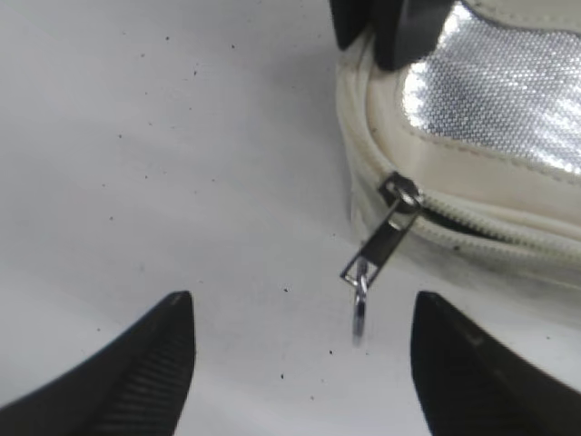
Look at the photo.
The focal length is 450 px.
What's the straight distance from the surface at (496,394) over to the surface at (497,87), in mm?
78mm
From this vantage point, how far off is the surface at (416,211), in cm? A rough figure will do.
11cm
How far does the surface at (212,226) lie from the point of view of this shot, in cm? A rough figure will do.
26cm
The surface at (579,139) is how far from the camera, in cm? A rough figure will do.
11cm
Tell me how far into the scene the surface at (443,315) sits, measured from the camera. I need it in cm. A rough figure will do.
10cm
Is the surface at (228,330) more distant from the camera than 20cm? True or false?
true
